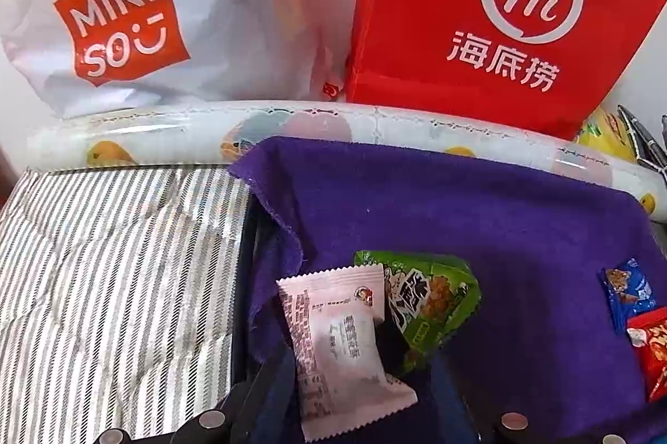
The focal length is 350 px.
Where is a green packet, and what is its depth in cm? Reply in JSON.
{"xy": [426, 300], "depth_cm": 13.9}
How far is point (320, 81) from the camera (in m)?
0.27
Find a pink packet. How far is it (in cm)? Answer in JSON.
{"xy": [342, 353], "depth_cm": 15.1}
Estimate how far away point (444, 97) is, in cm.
25.8
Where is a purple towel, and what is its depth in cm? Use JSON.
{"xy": [470, 229], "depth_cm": 23.5}
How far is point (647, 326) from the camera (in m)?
0.20
